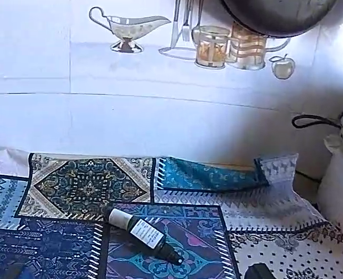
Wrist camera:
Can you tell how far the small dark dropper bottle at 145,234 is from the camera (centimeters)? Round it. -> About 45 cm
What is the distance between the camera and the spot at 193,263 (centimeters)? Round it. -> About 46 cm
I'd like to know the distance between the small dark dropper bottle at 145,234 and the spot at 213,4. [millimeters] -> About 383 mm
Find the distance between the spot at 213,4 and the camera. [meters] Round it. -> About 0.51 m
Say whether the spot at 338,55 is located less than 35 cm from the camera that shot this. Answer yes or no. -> No
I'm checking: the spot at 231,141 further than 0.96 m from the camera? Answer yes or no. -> No
